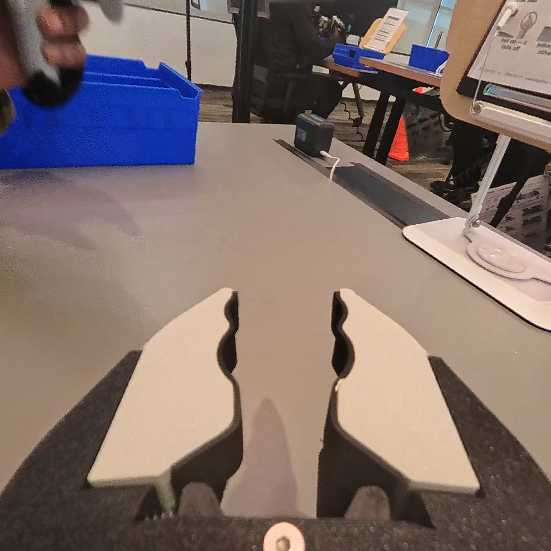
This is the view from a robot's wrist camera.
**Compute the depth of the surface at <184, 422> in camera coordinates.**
Around 6.9 cm

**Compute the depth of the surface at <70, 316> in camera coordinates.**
Around 26.4 cm

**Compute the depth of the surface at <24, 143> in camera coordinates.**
Around 44.6 cm

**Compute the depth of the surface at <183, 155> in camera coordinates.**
Around 54.7 cm

